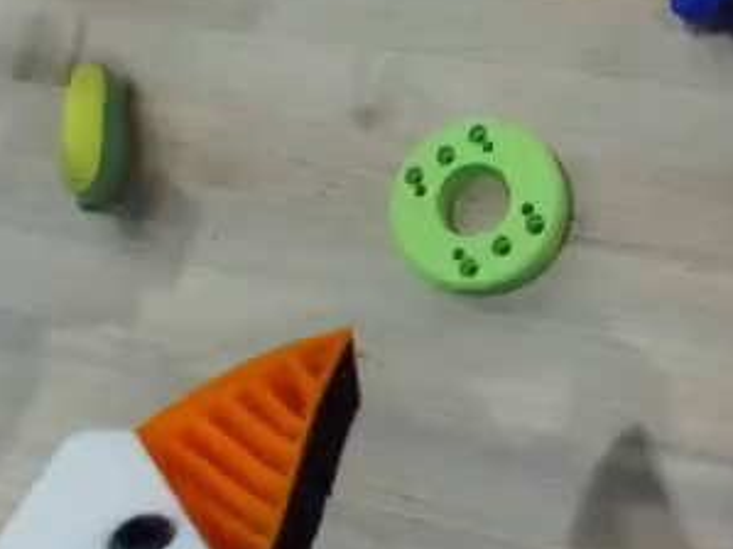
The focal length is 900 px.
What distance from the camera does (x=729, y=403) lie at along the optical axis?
0.387 meters

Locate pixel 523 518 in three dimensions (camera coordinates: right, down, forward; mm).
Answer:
(73, 115, 414)

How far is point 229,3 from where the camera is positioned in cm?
55.6

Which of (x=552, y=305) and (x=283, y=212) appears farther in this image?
(x=283, y=212)

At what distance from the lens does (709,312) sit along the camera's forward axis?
1.313 feet

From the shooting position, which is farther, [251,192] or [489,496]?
[251,192]

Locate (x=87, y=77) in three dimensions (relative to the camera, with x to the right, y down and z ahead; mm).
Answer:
(-156, -112, 553)

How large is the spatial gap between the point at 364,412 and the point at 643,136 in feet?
0.650

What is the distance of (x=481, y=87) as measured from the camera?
47.6 centimetres

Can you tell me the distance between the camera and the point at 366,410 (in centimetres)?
45.9

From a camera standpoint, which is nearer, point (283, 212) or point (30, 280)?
point (283, 212)

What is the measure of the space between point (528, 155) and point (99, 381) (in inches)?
10.56

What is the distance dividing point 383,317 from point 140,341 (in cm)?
14.2

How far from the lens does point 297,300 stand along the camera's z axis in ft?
1.605

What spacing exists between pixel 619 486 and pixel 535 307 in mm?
95

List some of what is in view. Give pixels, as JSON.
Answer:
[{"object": "ring", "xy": [481, 209]}]

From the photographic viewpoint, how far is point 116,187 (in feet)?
1.754

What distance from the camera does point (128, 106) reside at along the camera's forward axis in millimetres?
564
